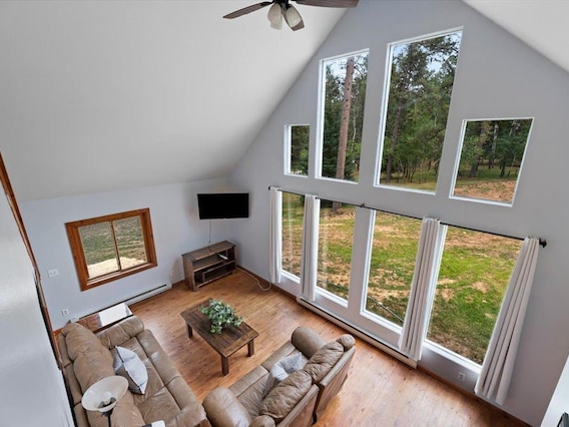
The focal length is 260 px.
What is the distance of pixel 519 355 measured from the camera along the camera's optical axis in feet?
9.29

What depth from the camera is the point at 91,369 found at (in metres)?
2.62

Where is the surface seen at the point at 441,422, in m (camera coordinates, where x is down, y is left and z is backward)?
(2.42, -1.82, -3.00)

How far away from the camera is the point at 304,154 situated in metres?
4.62

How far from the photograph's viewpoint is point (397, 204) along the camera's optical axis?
11.5 ft

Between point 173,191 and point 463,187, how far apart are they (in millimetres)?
5073

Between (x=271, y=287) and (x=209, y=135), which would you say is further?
(x=271, y=287)

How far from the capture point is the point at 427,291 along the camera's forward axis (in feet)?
10.9

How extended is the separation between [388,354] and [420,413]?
866 millimetres

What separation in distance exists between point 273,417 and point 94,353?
2.04 m

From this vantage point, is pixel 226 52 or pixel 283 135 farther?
pixel 283 135

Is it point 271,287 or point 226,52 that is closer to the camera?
point 226,52

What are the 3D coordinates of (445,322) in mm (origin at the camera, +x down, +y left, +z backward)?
(1466, -2172, -3485)

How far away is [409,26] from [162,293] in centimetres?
612

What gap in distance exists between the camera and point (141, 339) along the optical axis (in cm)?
373

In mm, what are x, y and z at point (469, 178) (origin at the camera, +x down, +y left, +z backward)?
(-399, -2135, -2973)

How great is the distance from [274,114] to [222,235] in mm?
3260

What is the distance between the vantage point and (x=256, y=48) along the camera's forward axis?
329cm

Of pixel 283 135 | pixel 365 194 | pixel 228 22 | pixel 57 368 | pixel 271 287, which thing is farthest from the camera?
pixel 271 287

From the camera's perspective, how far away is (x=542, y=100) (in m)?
2.39

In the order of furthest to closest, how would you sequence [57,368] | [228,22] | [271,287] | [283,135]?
[271,287] > [283,135] > [228,22] > [57,368]

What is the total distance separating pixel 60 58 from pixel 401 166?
3.81 m

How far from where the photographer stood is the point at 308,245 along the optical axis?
4614mm
